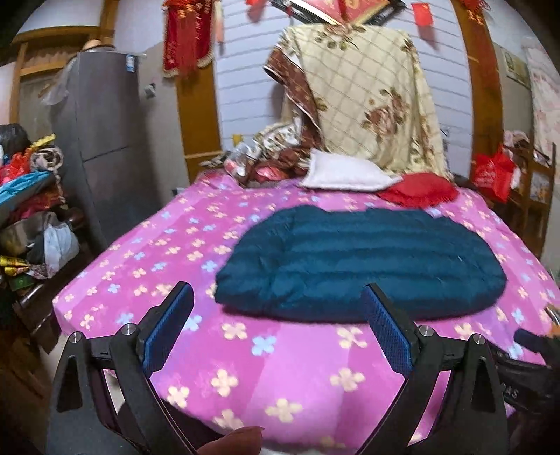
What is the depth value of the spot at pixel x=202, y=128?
135.0 cm
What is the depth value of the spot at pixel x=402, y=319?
7.7 cm
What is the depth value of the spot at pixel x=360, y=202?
75.5 cm
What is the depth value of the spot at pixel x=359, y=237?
37.6 cm
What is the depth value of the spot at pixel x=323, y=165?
96.1 cm
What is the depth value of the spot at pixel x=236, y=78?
116.8 cm
